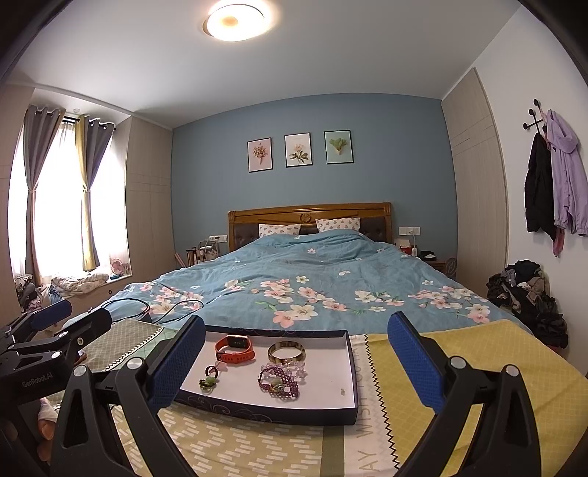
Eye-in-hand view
Out of the dark shallow box @ <353, 371> and the surface at <402, 407>, the one further from the camera is the dark shallow box @ <353, 371>.
The estimated depth of the surface at <310, 183> from the camera is 8 ft.
The surface at <477, 172> has a depth from the camera of 5 ft.
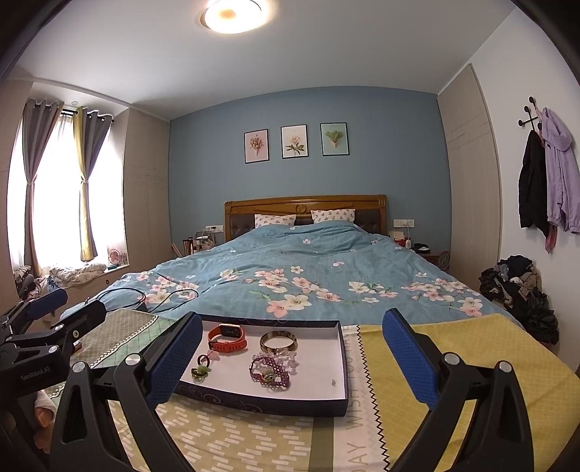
Out of the green charm @ <201, 367> and the dark blue shallow box @ <319, 404>, the one further from the camera is the green charm.
The estimated depth of the surface at <322, 105> from the camera is 7 ft.
The surface at <328, 117> has a depth from the camera of 7 ft.
